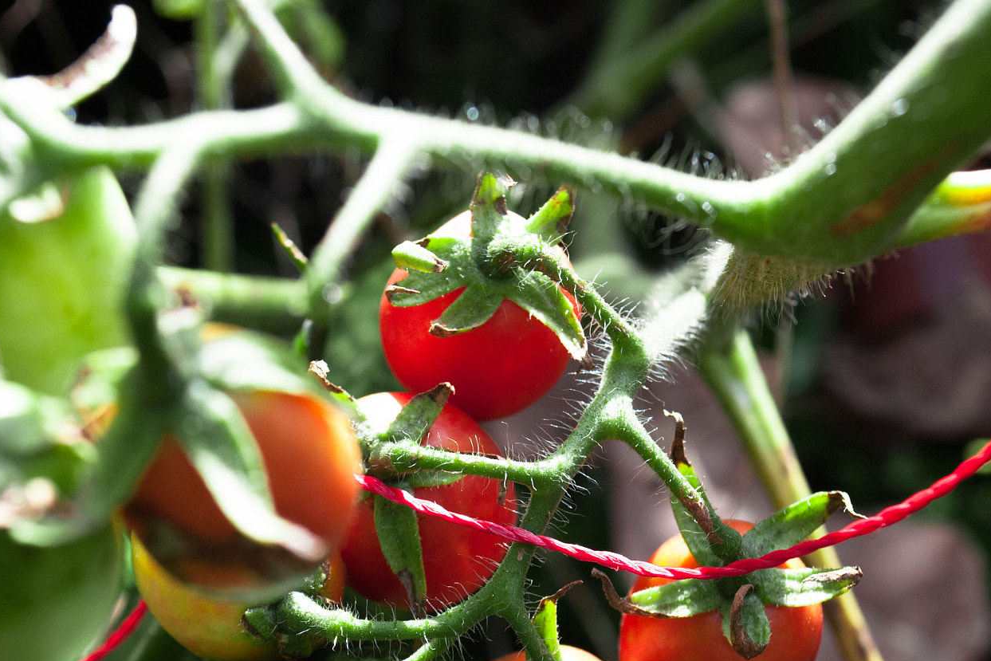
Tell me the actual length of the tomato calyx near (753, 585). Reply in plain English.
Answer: It's about 3.1 centimeters long.
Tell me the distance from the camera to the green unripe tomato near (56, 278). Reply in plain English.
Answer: I'd estimate 11.4 centimeters.
